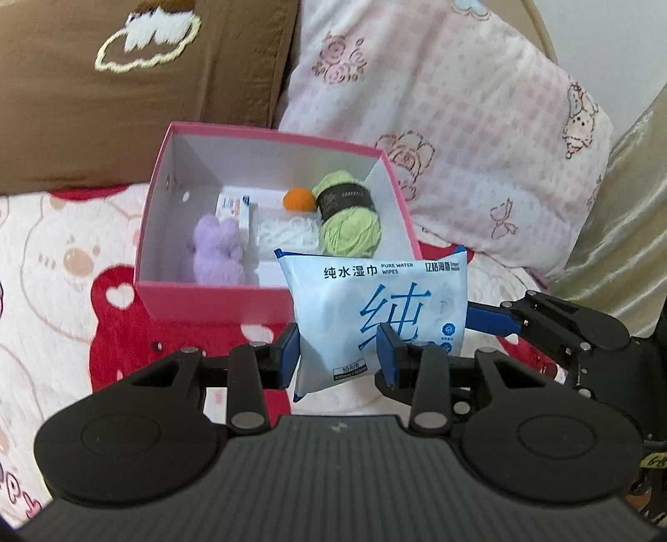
Checking: how far is the spot at (162, 169) from the spot at (271, 97) in cm? Answer in JSON. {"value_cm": 17.7}
Determine the distance from the spot at (207, 25) to the spot at (413, 19). I need it in cm. Answer in JSON. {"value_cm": 25.6}
What's the distance to the spot at (162, 169) from the camera position in cm? Answer in JSON. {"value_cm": 29.9}
Depth to the spot at (207, 25), please. I need it in cm. Answer in JSON. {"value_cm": 27.5}
